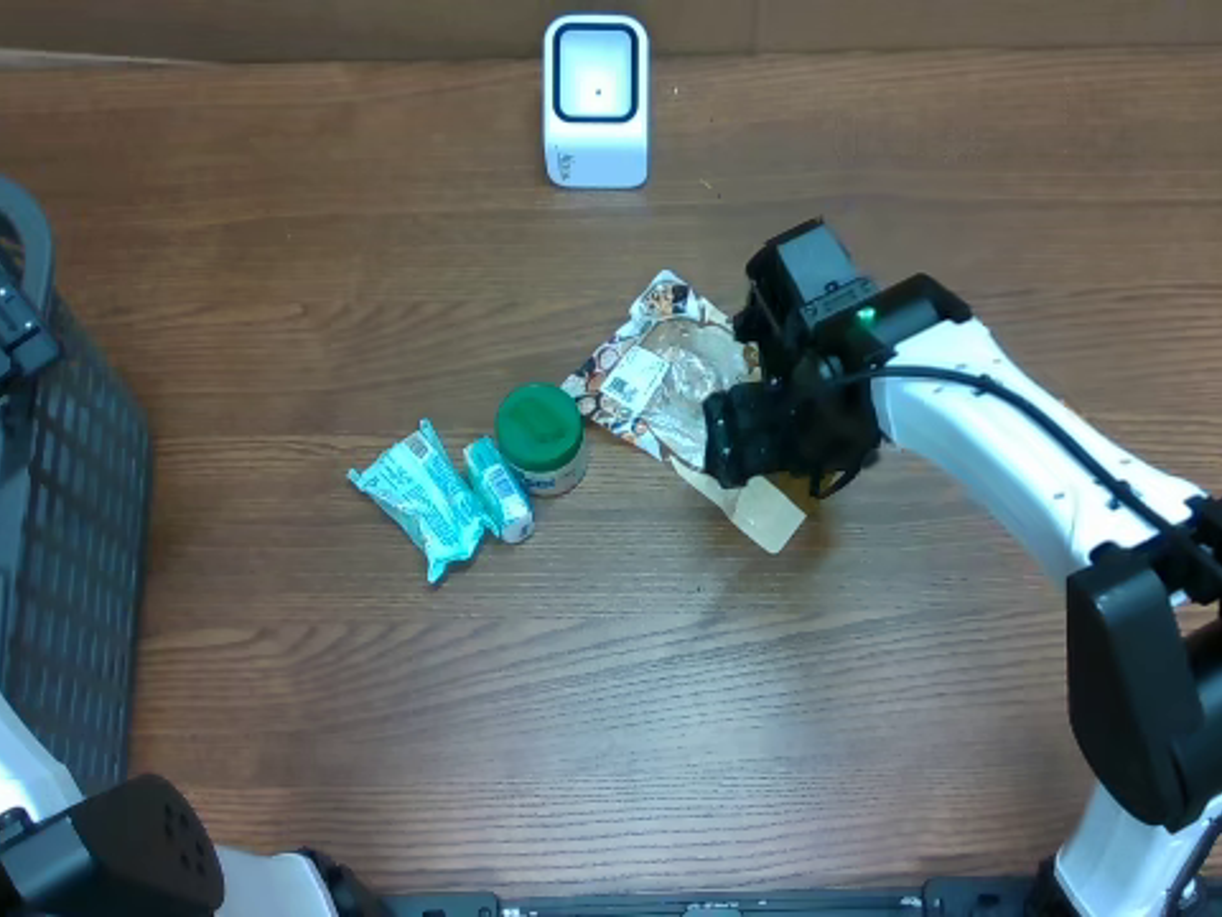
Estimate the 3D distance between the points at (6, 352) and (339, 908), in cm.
36.4
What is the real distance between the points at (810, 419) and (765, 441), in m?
0.057
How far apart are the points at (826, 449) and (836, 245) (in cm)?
13.9
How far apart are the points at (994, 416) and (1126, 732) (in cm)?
15.4
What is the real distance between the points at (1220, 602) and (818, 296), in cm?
28.0
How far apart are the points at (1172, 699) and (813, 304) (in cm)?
31.3
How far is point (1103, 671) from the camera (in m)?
0.470
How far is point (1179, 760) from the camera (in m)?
0.470
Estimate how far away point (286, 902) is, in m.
0.630
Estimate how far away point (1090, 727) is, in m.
0.507
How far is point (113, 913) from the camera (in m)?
0.414
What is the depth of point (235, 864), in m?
0.590
